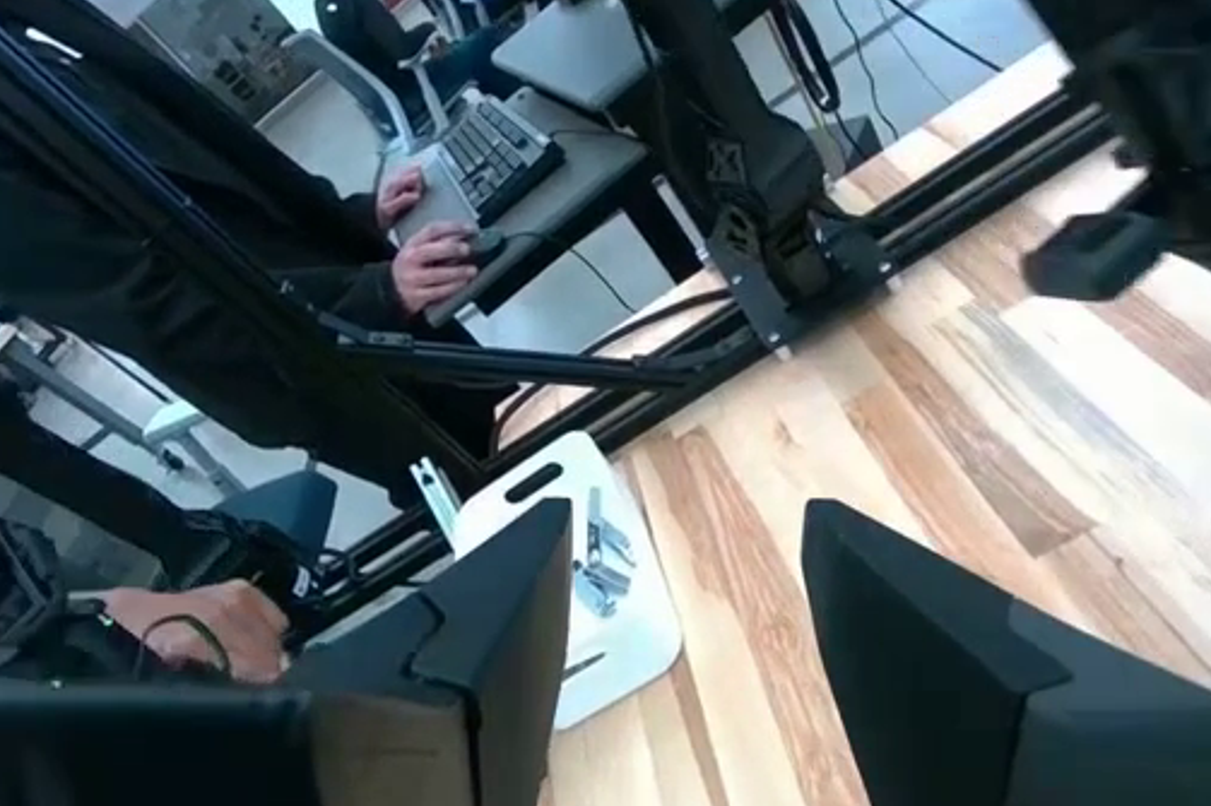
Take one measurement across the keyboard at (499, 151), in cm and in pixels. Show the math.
True size ~ 14.6 cm
Opposite edges: (460, 191), (528, 123)
Apparent size = sqrt((528 - 460)**2 + (191 - 123)**2) = 96 px
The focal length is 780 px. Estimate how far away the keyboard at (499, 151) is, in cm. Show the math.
Depth = focal length * true size / apparent size = 780 * 14.6 / 96 = 118.6 cm
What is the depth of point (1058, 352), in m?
0.528
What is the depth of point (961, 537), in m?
0.482
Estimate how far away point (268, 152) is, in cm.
120.4
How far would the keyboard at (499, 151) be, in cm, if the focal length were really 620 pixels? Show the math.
Depth = focal length * true size / apparent size = 620 * 14.6 / 96 = 94.3 cm
